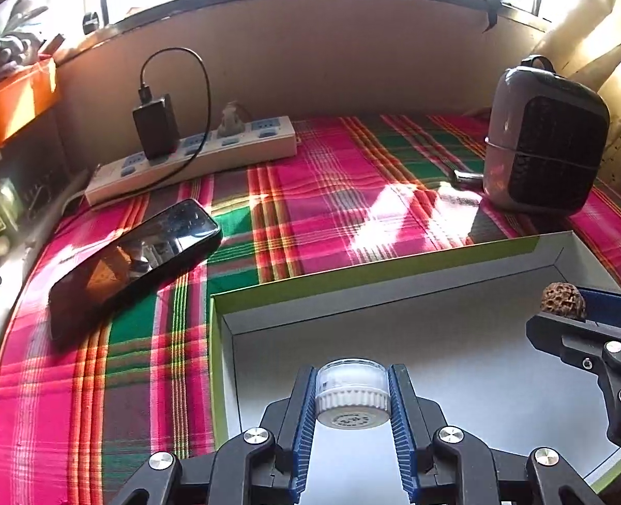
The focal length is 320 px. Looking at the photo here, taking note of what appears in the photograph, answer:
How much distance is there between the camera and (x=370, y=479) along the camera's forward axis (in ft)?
0.364

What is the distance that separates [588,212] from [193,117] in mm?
536

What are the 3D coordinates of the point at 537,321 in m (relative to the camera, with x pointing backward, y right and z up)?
(-0.113, 0.100, -0.028)

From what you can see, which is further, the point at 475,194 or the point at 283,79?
the point at 283,79

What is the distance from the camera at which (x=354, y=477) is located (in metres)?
0.113

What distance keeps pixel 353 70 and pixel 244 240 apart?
1.096 ft

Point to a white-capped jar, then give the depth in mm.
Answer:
(351, 391), 95 mm

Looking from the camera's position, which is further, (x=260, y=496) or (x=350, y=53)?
(x=350, y=53)

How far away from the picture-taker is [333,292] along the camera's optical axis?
0.546 feet

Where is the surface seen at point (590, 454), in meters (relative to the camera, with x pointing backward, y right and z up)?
(-0.092, 0.146, -0.103)

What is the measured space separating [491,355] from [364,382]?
0.098m

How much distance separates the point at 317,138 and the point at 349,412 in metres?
0.340

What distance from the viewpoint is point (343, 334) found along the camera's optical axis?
169mm

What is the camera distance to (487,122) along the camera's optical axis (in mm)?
438

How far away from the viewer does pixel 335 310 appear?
175 mm

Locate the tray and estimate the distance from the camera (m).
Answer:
[220, 356], 0.138 m

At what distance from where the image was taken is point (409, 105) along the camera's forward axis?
1.487 ft

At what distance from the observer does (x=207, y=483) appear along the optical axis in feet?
0.195
